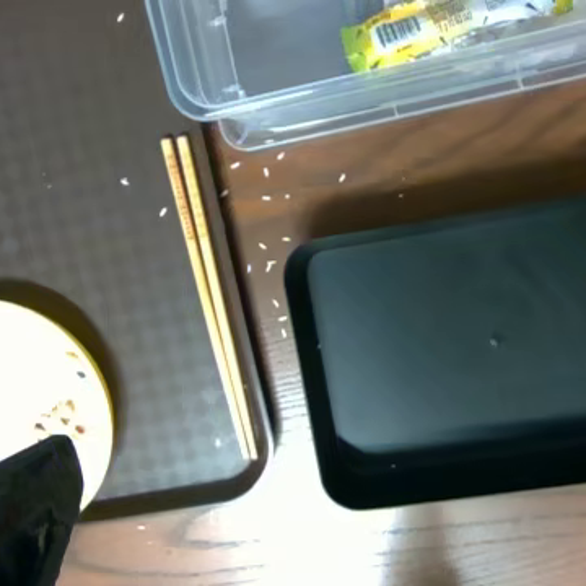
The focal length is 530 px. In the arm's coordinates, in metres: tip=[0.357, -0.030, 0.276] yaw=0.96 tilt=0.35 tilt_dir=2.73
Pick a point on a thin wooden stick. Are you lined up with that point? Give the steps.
Thin wooden stick: at (166, 140)
Where the gripper would land: (364, 305)
Offset right in the image ≈ -0.140 m
Offset up in the image ≈ 0.116 m
Image right, in the arm's axes = (cos(yaw), sin(yaw)) = (cos(0.96), sin(0.96)) = (0.574, 0.819)
Image up, in the arm's axes = (-sin(yaw), cos(yaw)) = (-0.819, 0.574)
Move = offset right · image right + offset up · image up = -0.140 · (0.574, 0.819) + 0.116 · (-0.819, 0.574) = (-0.175, -0.048) m
Target = tip + move = (0.357, -0.030) + (-0.175, -0.048) = (0.182, -0.078) m
Distance to move = √((-0.175)² + (-0.048)²) = 0.181 m
Lined up (within 0.02 m)? 0.181 ≥ 0.02, so no
